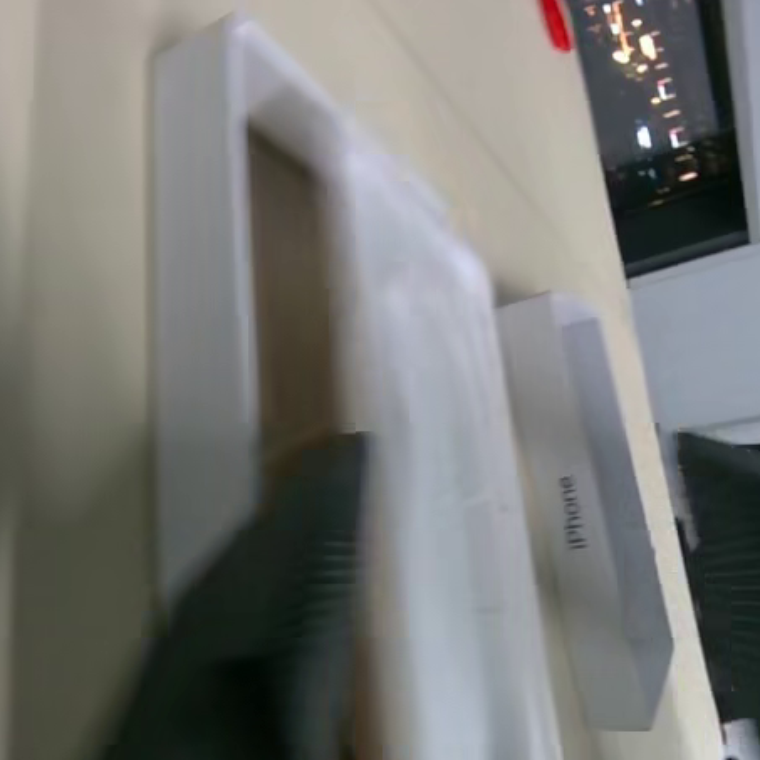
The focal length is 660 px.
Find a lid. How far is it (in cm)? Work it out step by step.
Position in the image: (593, 539)
Edge pixels: (536, 298), (638, 730)
Size in the image = sqrt((638 - 536)**2 + (730 - 298)**2) = 444 px
True size ~ 19.0 cm
Distance = focal length * true size / size in the image = 660 * 19.0 / 444 = 28.2 cm
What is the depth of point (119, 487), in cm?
10.0
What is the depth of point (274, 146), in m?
0.15
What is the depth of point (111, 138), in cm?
11.6
